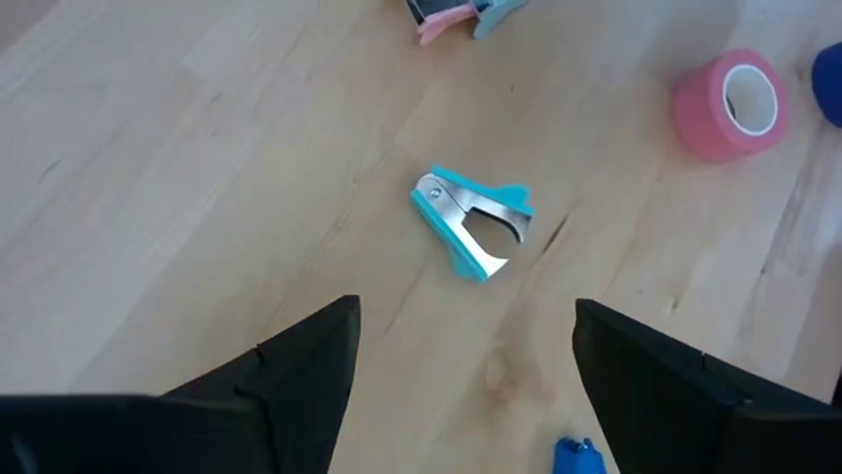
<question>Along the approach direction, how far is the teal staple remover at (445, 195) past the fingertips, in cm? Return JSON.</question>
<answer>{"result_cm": 9}</answer>
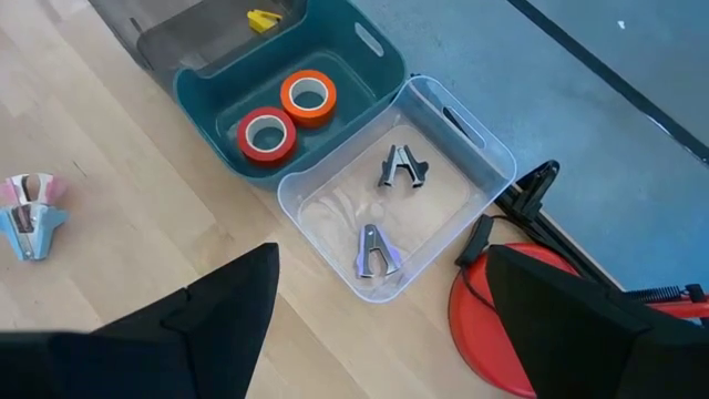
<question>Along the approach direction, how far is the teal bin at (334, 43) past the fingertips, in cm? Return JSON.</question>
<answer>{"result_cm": 37}</answer>
